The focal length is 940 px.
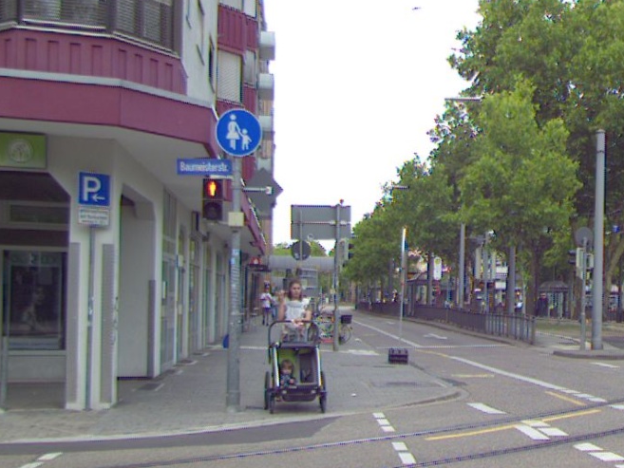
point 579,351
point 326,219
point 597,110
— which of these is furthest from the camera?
point 597,110

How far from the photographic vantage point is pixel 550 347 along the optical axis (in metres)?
25.9

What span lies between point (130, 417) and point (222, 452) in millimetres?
3099

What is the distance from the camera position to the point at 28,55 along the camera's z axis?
480 inches

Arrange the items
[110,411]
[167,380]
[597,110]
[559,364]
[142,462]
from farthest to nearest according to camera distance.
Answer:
[597,110] > [559,364] > [167,380] > [110,411] > [142,462]

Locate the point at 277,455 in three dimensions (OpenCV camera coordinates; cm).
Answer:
(-29, 196, 873)

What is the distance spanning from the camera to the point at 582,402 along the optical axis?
12522 millimetres

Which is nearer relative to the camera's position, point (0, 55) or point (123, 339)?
point (0, 55)

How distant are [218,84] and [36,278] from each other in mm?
14360

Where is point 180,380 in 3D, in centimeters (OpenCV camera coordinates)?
(-205, 229, 1567)

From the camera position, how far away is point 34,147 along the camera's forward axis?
12764 millimetres

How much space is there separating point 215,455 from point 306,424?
215 cm

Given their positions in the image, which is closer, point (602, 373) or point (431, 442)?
point (431, 442)

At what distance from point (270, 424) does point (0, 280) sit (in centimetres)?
736

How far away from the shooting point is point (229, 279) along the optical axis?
40879 mm

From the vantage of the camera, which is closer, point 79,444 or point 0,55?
point 79,444

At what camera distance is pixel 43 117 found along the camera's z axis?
12.1 meters

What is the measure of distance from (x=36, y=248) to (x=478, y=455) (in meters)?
10.2

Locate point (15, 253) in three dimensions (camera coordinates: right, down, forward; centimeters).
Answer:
(-476, 36, 1659)

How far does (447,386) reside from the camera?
14654 millimetres

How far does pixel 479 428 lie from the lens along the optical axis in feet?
33.3

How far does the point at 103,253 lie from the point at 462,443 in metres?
5.81

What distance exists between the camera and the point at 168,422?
11284 millimetres
